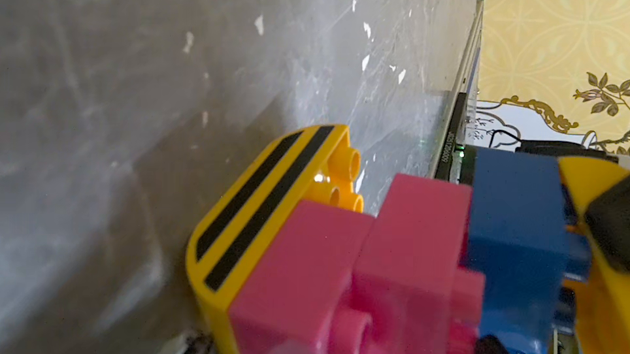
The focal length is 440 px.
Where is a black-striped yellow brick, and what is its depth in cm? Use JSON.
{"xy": [245, 223], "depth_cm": 9.7}
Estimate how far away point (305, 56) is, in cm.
14.0
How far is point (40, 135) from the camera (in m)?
0.064
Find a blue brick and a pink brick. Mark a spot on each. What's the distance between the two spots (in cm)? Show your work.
Blue brick: pixel (512, 234), depth: about 9.1 cm
Pink brick: pixel (293, 311), depth: about 8.0 cm
Gap across the image: about 4.6 cm
Depth gap = 9.1 - 8.0 = 1.1 cm
Straight-line distance = sqrt(gap across the image^2 + depth gap^2) = sqrt(4.6^2 + 1.1^2) = 4.7 cm
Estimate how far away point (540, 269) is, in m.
0.089
